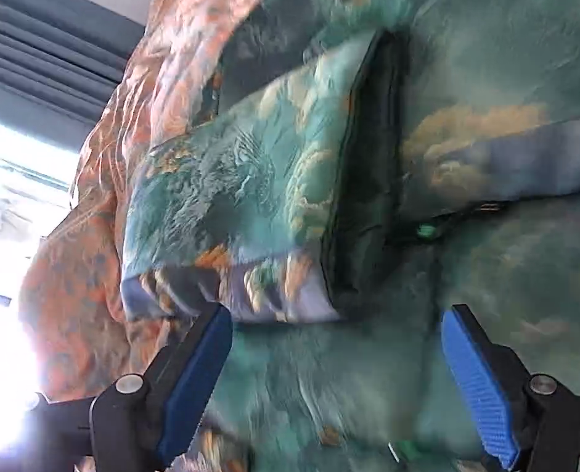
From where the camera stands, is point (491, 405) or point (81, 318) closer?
point (491, 405)

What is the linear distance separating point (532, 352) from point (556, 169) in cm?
6.0

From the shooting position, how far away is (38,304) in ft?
1.685

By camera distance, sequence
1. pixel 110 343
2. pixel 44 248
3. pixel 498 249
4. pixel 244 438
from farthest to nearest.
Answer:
pixel 44 248 > pixel 110 343 > pixel 244 438 > pixel 498 249

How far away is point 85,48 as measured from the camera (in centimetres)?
184.9

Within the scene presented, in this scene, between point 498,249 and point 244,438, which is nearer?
point 498,249

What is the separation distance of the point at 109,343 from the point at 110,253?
0.462ft

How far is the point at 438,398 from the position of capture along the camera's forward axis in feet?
0.379

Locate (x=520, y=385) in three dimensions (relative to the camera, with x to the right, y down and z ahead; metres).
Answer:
(0.049, 0.034, 0.067)

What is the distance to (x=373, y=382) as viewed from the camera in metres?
0.138

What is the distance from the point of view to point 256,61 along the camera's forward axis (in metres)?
0.298

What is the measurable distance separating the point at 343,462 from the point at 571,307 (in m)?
0.105

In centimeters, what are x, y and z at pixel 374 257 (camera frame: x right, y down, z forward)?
(3.3, 0.9, 14.8)

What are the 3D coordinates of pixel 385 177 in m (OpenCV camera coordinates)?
(0.038, -0.024, 0.149)

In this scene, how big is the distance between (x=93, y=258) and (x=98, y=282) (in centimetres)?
4.8

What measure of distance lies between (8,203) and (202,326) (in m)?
2.477

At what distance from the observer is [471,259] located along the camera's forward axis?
0.123 meters

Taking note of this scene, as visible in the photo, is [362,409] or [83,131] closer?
[362,409]

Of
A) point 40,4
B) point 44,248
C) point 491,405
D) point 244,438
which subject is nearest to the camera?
point 491,405

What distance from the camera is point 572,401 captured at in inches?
2.28

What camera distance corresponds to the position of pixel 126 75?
1090 mm

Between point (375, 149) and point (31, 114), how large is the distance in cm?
211.6

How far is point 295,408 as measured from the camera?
16.5 cm
